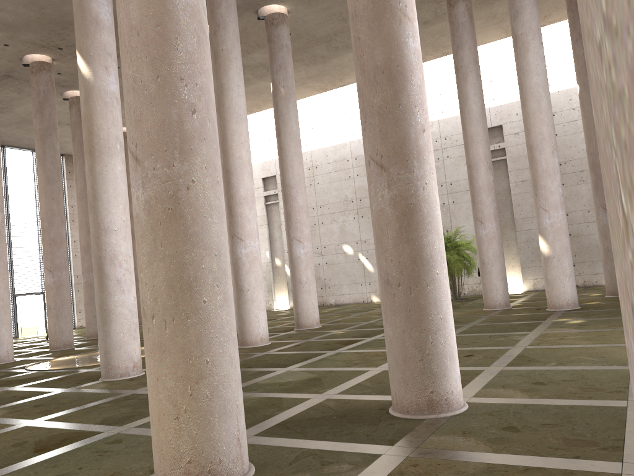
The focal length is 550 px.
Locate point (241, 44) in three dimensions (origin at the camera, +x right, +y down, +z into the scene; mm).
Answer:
(-2820, -7231, 20585)

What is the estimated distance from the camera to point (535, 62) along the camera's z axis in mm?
15403

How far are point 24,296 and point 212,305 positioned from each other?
43399 mm

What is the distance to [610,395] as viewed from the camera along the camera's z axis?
598cm

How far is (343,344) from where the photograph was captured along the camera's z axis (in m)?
12.5

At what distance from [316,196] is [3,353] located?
16.6m

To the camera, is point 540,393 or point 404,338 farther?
point 540,393

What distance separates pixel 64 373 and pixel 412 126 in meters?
10.5

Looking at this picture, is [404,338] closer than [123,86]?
No

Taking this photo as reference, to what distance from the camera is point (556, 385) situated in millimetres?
6702

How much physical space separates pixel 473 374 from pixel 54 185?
16.8 m

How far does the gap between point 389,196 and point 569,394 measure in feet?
9.96

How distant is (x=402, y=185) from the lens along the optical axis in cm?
605

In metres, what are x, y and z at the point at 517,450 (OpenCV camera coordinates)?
(1.68, 1.78, 4.62)

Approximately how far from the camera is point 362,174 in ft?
90.4

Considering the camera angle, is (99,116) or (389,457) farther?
(99,116)

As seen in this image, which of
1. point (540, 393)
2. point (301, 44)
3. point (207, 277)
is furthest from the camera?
point (301, 44)

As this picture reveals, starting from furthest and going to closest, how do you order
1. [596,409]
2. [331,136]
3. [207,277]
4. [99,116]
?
[331,136]
[99,116]
[596,409]
[207,277]

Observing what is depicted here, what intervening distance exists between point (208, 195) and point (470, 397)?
402 centimetres

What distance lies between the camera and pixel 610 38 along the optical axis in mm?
244

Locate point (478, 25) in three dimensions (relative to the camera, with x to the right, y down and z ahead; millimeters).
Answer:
(6190, -8138, 21072)

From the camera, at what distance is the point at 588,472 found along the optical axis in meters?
4.00

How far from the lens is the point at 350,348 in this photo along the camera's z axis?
465 inches
